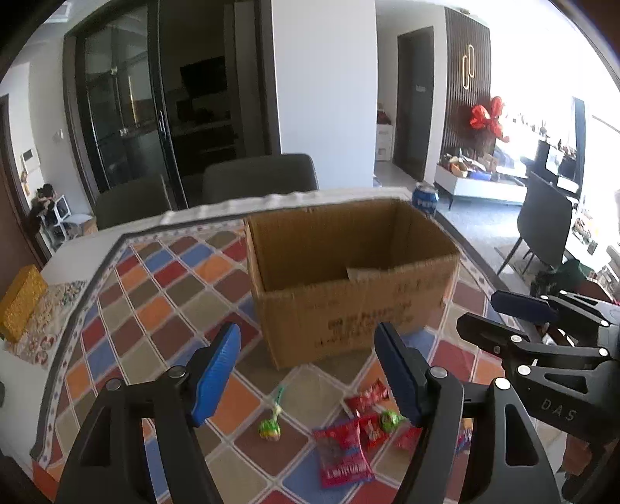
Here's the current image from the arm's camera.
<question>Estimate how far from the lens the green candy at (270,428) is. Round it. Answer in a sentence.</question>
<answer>In this image, the depth of the green candy at (270,428) is roughly 21 centimetres.</answer>
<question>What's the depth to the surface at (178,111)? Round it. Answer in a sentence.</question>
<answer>The image puts the surface at (178,111) at a depth of 257 centimetres.</answer>
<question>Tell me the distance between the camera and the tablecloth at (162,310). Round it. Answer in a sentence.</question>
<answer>The tablecloth at (162,310) is at a depth of 37 centimetres.</answer>
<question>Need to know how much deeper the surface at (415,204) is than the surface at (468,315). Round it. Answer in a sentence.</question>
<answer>Measured from the camera, the surface at (415,204) sits behind the surface at (468,315) by 36 centimetres.</answer>
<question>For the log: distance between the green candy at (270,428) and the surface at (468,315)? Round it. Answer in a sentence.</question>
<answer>The segment joining the green candy at (270,428) and the surface at (468,315) has a length of 22 centimetres.</answer>
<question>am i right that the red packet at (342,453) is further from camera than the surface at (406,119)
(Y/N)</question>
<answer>N</answer>
